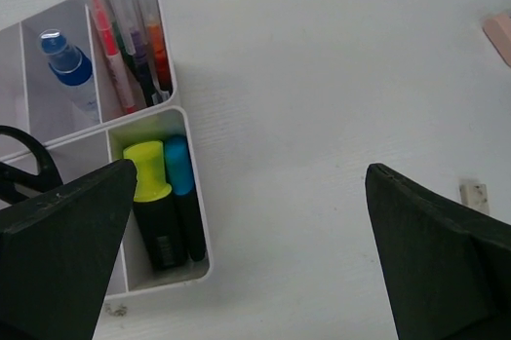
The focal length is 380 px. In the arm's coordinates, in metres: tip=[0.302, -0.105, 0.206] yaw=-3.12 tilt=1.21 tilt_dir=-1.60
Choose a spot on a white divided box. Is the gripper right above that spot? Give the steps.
White divided box: at (5, 99)
Where the gripper would land: (226, 215)
Error right in the picture ≈ -0.186 m
Error up in the picture ≈ 0.087 m
Picture right, in the arm's axes = (cos(yaw), sin(yaw)) = (cos(-3.12), sin(-3.12)) = (-1.000, -0.022)
Picture up, in the arm's axes = (-sin(yaw), cos(yaw)) = (0.022, -1.000)
Move = error right × picture right + error up × picture up = -0.186 × (-1.000, -0.022) + 0.087 × (0.022, -1.000) = (0.188, -0.083) m
New position = tip + move = (0.302, -0.105) + (0.188, -0.083) = (0.490, -0.188) m
Distance to move = √(0.188² + (-0.083)²) = 0.206 m
Lined up (within 0.02 m)? 0.206 ≥ 0.02, so no
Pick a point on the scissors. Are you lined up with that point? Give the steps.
Scissors: at (0, 187)
Where the gripper would land: (226, 215)
Error right in the picture ≈ -0.125 m
Error up in the picture ≈ 0.001 m
Picture right, in the arm's axes = (cos(yaw), sin(yaw)) = (cos(-3.12), sin(-3.12)) = (-1.000, -0.022)
Picture up, in the arm's axes = (-sin(yaw), cos(yaw)) = (0.022, -1.000)
Move = error right × picture right + error up × picture up = -0.125 × (-1.000, -0.022) + 0.001 × (0.022, -1.000) = (0.125, 0.002) m
New position = tip + move = (0.302, -0.105) + (0.125, 0.002) = (0.427, -0.103) m
Distance to move = √(0.125² + 0.002²) = 0.125 m
Lined up (within 0.02 m)? 0.125 ≥ 0.02, so no
